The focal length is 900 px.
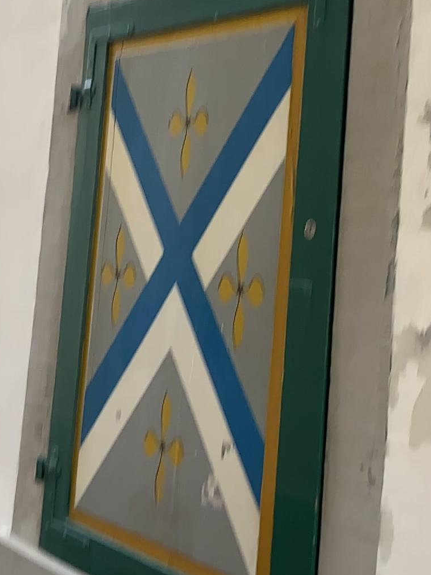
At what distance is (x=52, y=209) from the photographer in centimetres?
261

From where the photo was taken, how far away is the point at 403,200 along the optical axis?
1.72m

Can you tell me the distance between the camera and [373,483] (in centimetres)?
175

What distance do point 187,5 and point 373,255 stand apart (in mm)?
877

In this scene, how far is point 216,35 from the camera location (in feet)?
7.01

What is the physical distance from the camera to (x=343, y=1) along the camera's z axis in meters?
1.86

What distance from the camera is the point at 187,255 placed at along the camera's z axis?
2165 millimetres

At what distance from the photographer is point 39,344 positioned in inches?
103

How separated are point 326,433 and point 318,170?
53cm

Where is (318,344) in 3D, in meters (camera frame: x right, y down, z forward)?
(0.21, 0.11, 1.86)

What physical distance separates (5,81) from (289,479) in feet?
5.31

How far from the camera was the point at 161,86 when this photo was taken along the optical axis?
2286 mm

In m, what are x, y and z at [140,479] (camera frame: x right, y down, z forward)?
(-0.18, 0.46, 2.23)

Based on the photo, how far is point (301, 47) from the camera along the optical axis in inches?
75.8

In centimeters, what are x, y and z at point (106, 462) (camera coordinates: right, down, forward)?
(-28, 44, 234)
